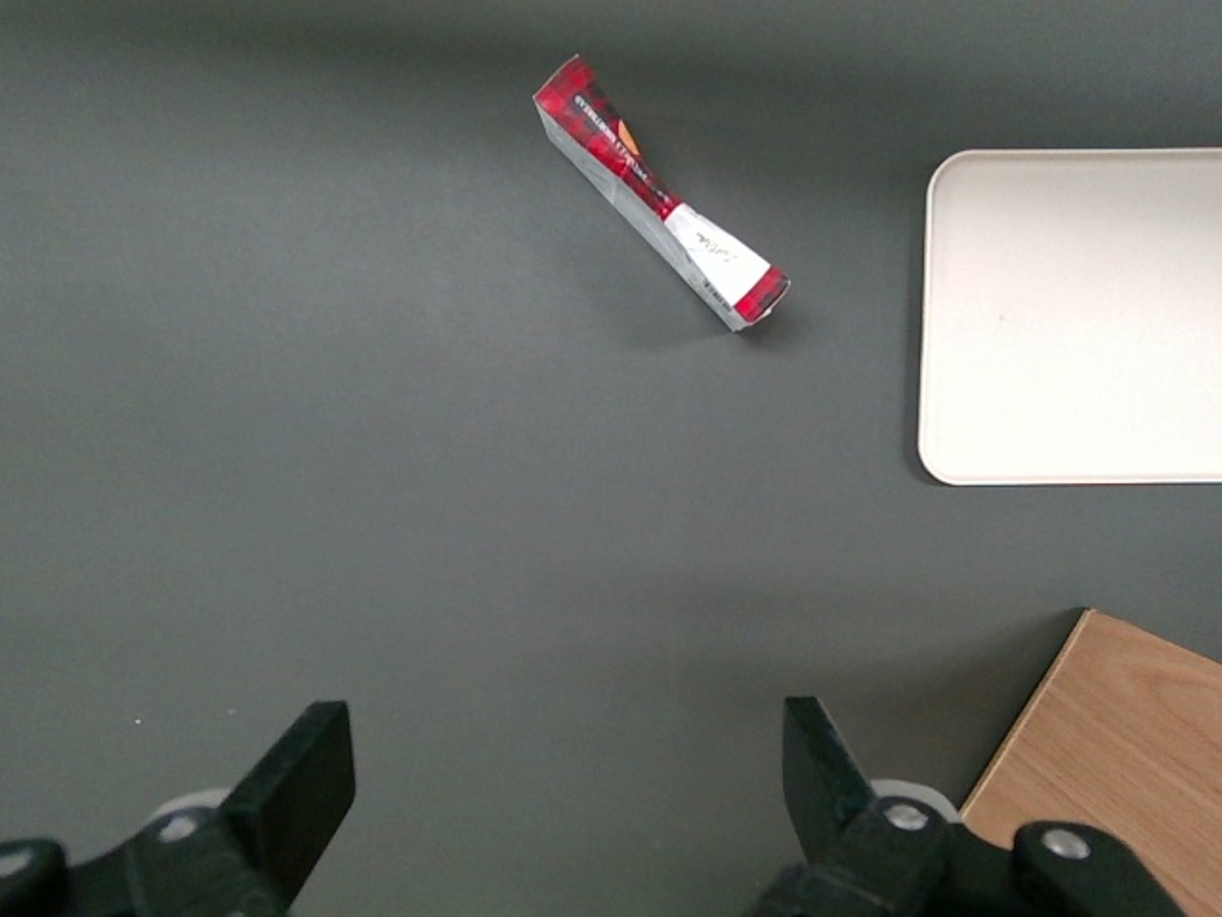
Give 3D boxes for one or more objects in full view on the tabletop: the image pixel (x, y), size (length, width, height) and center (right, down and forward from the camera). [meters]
red and white box: [736, 281], [0.210, 0.050, 0.112], [0.033, -0.180, 0.544] m

